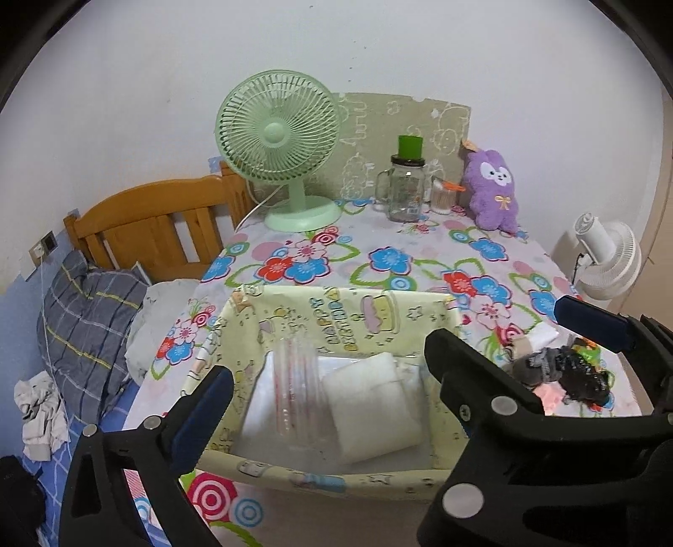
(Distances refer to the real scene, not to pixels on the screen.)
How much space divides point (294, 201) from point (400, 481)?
54.2 centimetres

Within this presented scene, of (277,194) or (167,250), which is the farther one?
(167,250)

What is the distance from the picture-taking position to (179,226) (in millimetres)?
692

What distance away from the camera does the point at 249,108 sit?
0.318 meters

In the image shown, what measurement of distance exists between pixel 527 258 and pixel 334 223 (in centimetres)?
42.5

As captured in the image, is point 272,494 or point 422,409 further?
point 422,409

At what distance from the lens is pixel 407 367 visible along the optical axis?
0.797 feet

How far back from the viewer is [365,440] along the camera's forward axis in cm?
18.0

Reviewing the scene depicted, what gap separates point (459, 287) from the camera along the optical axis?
0.368 metres

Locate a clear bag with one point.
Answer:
[292,387]

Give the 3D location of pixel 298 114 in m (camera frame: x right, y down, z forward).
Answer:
(-0.064, -0.284, 0.333)

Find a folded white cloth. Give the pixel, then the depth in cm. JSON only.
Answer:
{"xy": [372, 406], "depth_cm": 19.8}

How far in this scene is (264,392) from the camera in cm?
24.2

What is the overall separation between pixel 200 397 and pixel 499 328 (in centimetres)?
34.8

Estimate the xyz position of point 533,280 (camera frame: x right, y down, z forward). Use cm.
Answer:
(35.5, -2.5, 37.7)

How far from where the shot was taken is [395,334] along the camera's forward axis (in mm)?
235

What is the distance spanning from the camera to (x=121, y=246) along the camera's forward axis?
70.9 centimetres

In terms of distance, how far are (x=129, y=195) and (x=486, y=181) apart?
40.29 inches

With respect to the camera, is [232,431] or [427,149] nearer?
[232,431]

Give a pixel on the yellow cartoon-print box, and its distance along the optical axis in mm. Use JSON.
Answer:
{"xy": [337, 314], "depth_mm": 229}
